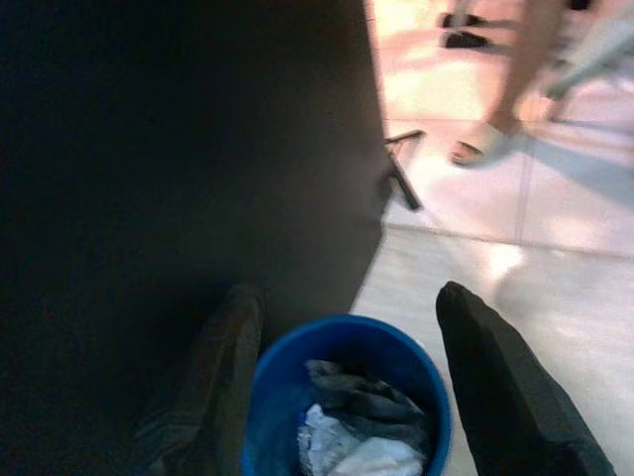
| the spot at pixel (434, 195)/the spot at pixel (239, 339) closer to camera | The spot at pixel (239, 339) |
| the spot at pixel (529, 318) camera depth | 0.787m |
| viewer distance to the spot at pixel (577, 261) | 0.841m |
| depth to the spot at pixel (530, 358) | 0.077m |
